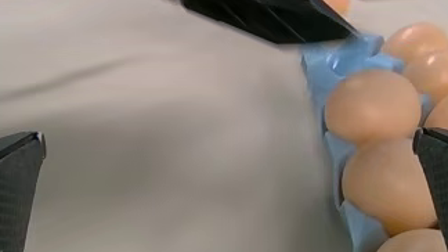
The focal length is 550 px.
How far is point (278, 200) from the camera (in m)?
0.268
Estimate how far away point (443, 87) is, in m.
0.300
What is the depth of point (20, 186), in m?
0.091
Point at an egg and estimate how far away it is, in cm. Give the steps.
Position in the image: (374, 105)
Opposite edges: (325, 113), (418, 97)
Size in the image = sqrt((418 - 325)^2 + (113 - 97)^2) = 94 px
True size ≈ 4.6 cm
Distance from the camera = focal length * true size / size in the image = 550 * 4.6 / 94 = 26.9 cm
